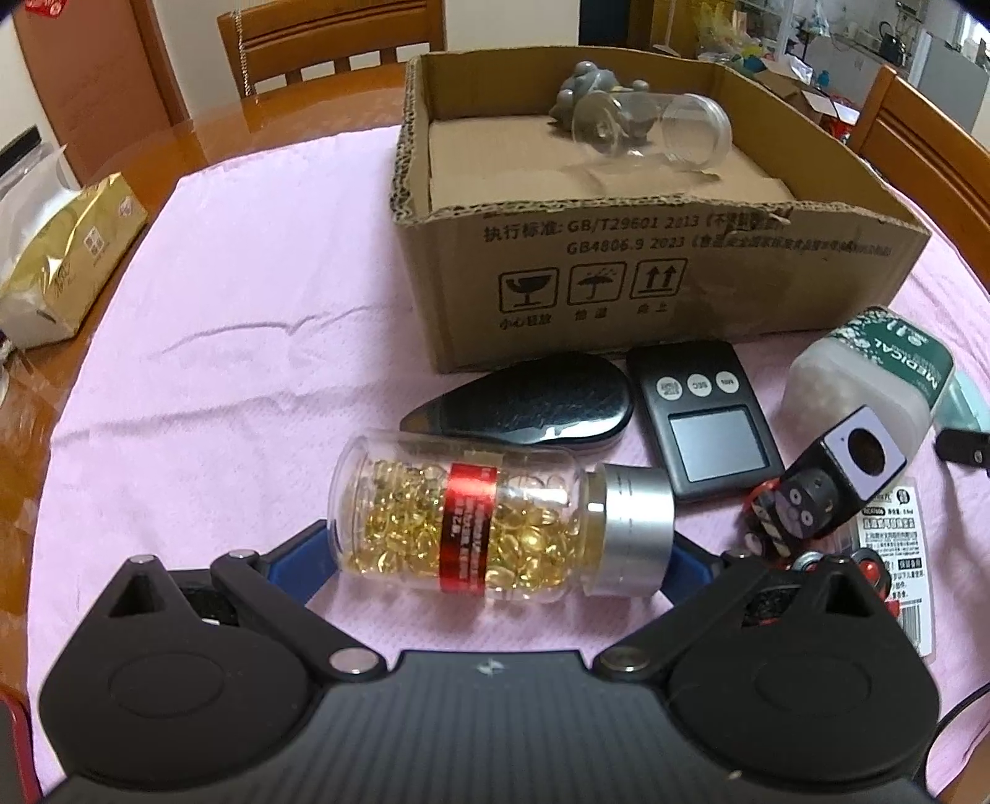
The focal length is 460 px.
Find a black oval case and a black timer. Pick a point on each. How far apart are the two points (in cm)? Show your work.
Black oval case: pixel (533, 402), depth ≈ 16.6 cm
Black timer: pixel (706, 415), depth ≈ 16.4 cm
Gap across the image ≈ 6.8 cm
Depth gap = 16.6 − 16.4 = 0.2 cm
Distance = √(gap across the image² + depth gap²) = √(6.8² + 0.2²) = 6.8 cm
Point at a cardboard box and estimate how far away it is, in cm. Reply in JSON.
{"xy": [619, 266], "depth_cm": 14.5}
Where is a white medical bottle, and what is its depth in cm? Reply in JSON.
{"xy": [867, 372], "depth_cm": 12.9}
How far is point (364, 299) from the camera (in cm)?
21.0
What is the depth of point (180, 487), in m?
0.161
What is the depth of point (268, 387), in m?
0.185
